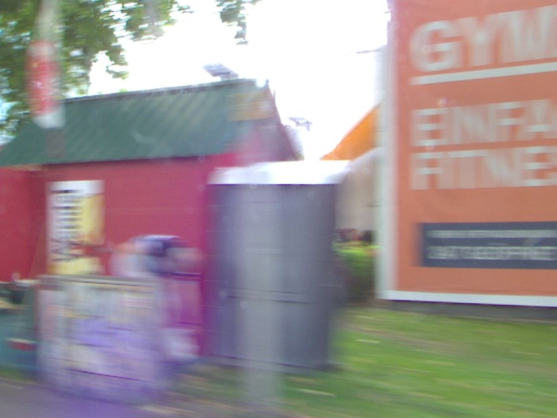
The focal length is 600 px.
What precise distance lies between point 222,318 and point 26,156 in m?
3.09

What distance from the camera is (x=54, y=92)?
7.05 metres

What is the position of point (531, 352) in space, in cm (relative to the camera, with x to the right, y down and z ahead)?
(323, 179, 821)

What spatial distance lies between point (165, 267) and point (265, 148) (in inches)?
68.1

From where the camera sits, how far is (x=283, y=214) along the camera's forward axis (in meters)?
6.13

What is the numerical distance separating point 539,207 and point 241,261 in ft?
22.2

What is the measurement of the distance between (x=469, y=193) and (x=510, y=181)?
687 mm

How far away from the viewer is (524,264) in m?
11.0

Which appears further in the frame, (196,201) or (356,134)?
(356,134)

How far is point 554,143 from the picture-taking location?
1095 centimetres

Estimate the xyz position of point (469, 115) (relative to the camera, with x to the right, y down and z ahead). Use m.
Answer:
(3.34, -1.58, 11.35)

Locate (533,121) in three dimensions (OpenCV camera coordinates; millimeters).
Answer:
(4308, -1432, 11065)

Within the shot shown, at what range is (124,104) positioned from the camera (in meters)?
7.72

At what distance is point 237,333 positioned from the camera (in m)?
6.17

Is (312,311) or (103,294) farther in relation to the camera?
(312,311)

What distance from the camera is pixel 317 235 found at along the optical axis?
6022 mm

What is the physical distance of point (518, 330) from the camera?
9.54m

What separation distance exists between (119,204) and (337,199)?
237 centimetres

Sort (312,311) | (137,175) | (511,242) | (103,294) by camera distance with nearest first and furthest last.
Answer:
(103,294), (312,311), (137,175), (511,242)

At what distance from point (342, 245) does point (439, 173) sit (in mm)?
5291

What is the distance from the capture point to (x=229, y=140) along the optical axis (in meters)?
6.18

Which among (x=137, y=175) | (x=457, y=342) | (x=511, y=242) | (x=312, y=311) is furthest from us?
(x=511, y=242)
